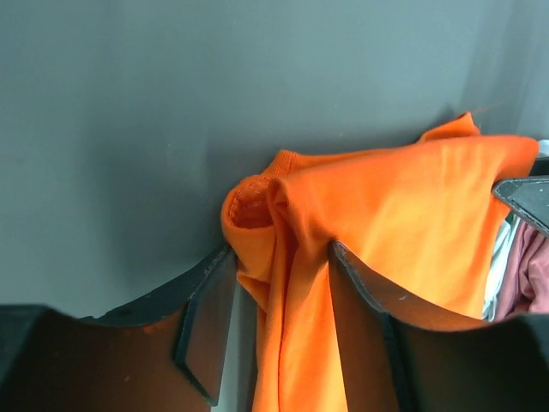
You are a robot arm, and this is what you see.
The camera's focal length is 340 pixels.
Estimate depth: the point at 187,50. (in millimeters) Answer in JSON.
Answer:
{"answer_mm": 119}
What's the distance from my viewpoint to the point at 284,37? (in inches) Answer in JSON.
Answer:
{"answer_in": 5.6}
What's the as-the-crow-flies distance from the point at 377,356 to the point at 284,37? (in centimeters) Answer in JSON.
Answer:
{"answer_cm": 12.8}
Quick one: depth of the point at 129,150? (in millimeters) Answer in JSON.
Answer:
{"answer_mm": 116}
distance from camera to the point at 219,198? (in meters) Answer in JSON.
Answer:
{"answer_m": 0.143}
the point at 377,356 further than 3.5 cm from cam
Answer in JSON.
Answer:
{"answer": true}
